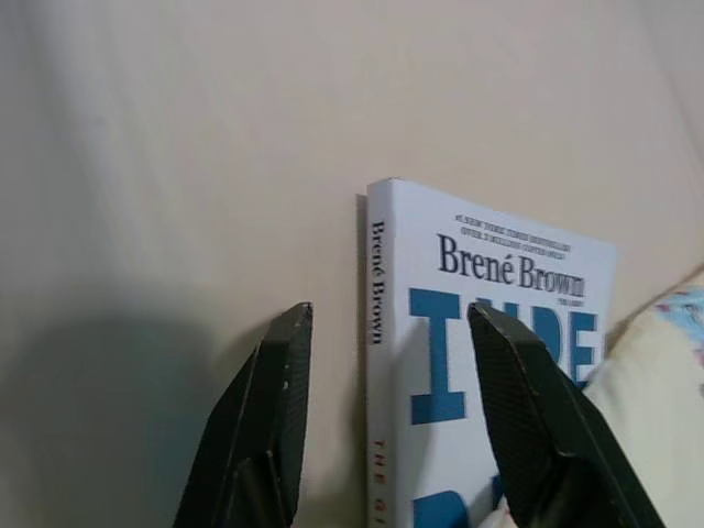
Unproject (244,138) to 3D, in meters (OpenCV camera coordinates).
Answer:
(-0.028, -0.031, 0.114)

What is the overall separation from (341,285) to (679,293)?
25.7 cm

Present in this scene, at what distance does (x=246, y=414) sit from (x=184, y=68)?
0.083m

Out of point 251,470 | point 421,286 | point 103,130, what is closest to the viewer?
point 251,470

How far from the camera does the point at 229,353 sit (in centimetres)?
10.2

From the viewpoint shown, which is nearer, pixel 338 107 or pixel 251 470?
pixel 251 470

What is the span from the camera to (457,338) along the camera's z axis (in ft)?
0.452

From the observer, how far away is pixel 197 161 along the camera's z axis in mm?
105

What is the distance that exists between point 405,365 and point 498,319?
32 mm

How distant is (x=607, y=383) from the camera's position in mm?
191

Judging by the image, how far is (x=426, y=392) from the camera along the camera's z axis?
12.8cm

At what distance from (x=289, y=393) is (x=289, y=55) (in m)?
0.098

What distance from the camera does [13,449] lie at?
0.256ft

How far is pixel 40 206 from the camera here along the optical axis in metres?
0.086

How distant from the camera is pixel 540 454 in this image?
0.229 feet

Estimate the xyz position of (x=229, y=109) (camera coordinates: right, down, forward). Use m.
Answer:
(-0.031, -0.038, 0.112)

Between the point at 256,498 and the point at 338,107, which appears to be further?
the point at 338,107

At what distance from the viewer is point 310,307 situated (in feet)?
0.307

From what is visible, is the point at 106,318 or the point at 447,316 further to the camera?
the point at 447,316

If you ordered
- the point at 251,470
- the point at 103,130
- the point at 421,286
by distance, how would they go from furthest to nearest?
the point at 421,286 → the point at 103,130 → the point at 251,470

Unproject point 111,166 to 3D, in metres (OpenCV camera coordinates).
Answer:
(-0.051, -0.019, 0.093)

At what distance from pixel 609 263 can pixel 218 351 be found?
0.201m
